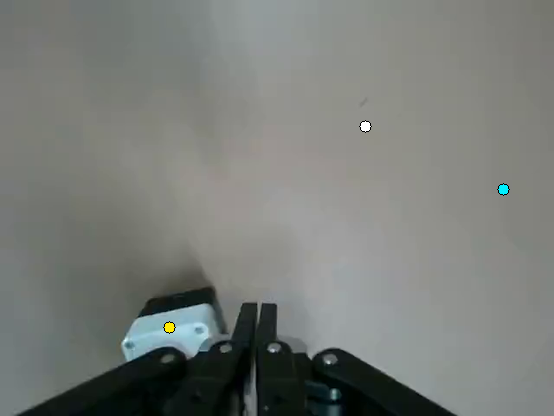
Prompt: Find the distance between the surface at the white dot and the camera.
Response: 12.1 inches

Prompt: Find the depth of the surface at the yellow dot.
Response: 10.7 inches

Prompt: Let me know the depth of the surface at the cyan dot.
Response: 13.0 inches

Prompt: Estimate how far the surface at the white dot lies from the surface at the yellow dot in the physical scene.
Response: 9.6 inches

